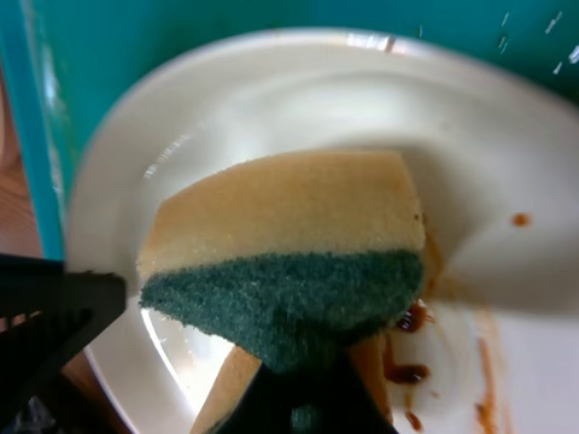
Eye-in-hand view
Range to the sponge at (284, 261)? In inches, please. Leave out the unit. 2.7
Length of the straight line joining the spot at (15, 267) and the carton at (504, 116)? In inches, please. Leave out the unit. not in this picture
